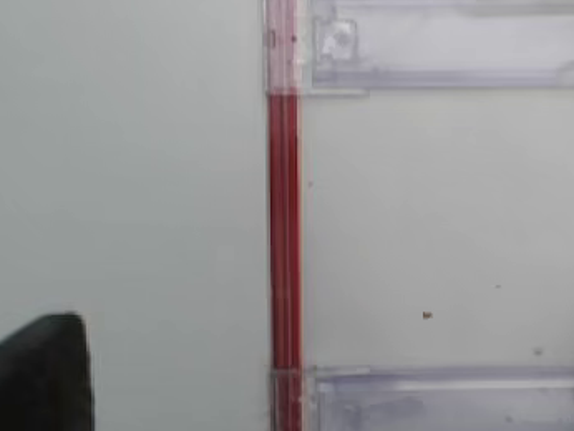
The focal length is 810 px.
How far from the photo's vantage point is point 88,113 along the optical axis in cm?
29.5

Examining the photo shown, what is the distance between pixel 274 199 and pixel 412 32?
77 mm

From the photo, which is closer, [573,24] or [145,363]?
[573,24]

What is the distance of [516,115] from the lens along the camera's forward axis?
0.28 meters

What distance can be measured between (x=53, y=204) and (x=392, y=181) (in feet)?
0.40

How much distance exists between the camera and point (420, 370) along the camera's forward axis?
0.981 feet

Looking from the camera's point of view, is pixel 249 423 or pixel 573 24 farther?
pixel 249 423

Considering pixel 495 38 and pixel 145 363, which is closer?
pixel 495 38

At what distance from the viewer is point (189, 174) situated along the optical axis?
0.29m

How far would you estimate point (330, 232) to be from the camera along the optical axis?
294mm

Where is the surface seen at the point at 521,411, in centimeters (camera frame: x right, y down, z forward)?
(8.7, 7.3, 29.8)

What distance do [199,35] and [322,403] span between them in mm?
140

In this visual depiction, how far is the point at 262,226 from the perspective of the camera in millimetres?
296

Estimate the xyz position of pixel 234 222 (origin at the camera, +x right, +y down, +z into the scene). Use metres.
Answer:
(-0.019, 0.003, 0.297)

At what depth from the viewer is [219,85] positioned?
28.9 cm

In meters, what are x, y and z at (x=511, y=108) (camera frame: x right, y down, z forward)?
(0.080, -0.038, 0.282)

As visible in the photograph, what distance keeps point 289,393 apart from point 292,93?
110 mm

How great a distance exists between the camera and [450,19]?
10.96 inches

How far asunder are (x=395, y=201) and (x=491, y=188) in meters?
0.04

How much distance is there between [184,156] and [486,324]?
0.12 m

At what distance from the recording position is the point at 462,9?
0.28m
